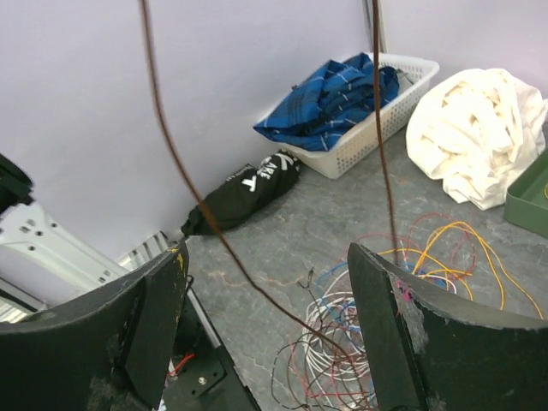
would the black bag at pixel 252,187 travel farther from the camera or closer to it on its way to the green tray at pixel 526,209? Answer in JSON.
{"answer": "closer"}

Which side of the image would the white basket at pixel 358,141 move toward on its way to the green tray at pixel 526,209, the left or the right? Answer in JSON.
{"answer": "right"}

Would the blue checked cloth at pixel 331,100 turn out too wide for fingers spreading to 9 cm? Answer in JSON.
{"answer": true}

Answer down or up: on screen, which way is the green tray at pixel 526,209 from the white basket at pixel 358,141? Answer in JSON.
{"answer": "down"}

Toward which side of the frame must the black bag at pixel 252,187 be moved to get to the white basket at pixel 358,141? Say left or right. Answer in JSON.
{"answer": "right"}

